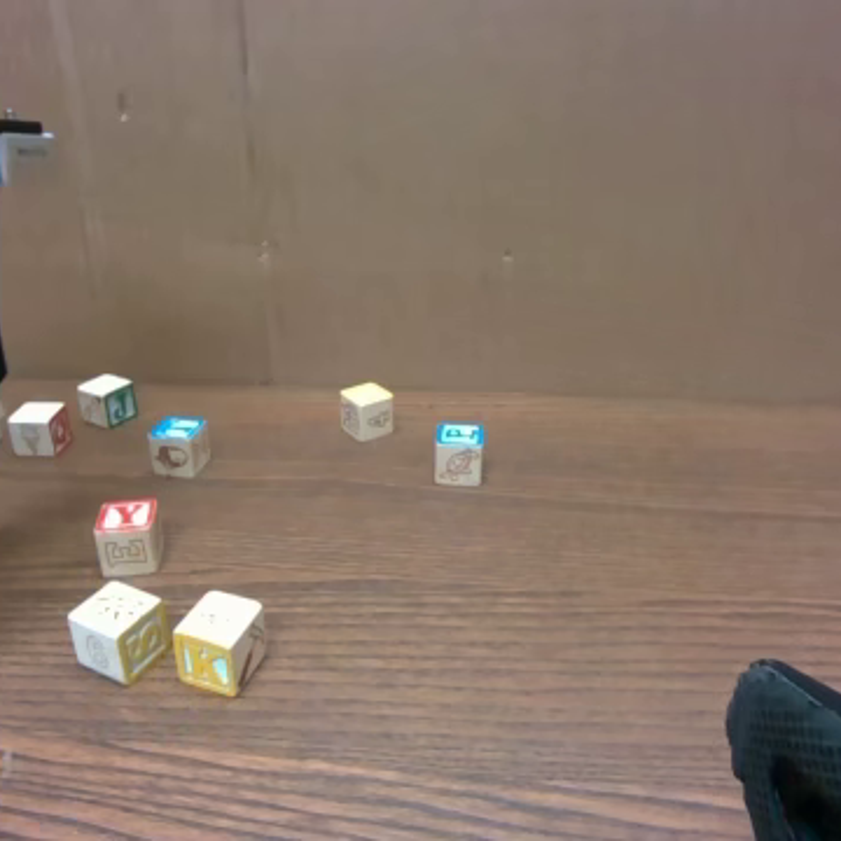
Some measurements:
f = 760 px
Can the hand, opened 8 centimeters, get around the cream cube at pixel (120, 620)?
yes
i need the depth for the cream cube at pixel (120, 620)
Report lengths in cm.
33.5 centimeters
